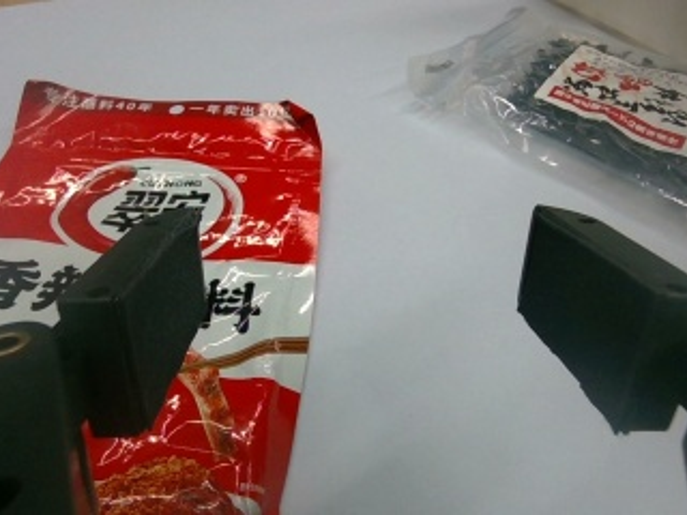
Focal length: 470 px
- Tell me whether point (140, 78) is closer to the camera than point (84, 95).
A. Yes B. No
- B
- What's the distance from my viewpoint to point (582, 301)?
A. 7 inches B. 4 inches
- B
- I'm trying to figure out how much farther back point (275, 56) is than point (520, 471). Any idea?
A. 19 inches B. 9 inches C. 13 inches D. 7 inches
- D
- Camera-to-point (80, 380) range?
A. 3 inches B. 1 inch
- A
